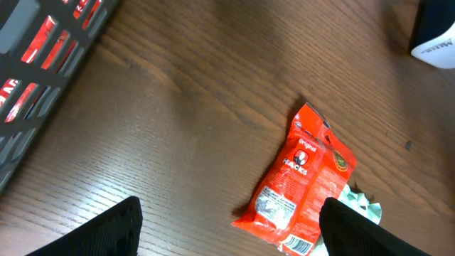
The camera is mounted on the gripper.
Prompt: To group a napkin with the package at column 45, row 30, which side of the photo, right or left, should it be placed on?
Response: Left

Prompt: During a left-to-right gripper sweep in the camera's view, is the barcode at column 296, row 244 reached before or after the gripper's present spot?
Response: After

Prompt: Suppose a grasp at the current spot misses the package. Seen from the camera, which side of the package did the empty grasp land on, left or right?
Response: Right

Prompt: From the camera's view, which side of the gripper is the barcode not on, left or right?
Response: Left

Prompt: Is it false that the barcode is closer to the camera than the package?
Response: Yes

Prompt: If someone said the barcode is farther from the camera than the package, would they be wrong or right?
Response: Right

